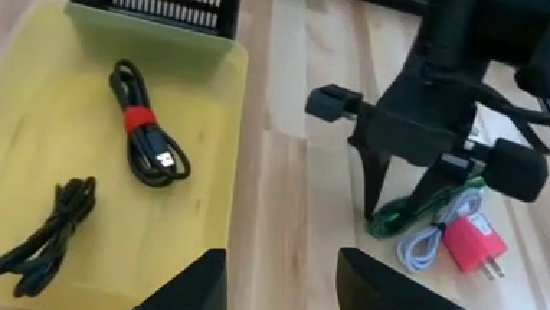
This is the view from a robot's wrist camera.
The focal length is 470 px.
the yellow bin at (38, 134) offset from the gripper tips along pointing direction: 28.6 cm
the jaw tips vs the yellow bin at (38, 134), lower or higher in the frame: Lower
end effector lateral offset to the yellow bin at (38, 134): Left by 18.5 cm
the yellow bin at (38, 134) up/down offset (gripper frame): Down by 3.5 cm
